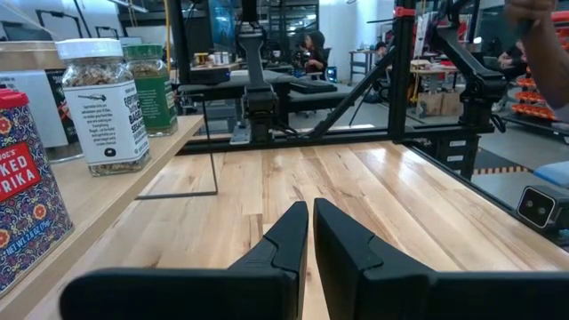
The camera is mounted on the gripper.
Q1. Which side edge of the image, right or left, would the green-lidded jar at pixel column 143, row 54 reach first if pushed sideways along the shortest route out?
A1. left

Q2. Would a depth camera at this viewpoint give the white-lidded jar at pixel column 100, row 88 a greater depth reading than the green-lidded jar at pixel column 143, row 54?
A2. no

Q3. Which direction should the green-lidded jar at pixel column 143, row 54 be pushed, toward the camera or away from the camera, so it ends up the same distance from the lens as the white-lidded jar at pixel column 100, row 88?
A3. toward the camera

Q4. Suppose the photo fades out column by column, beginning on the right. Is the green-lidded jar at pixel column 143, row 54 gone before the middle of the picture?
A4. no

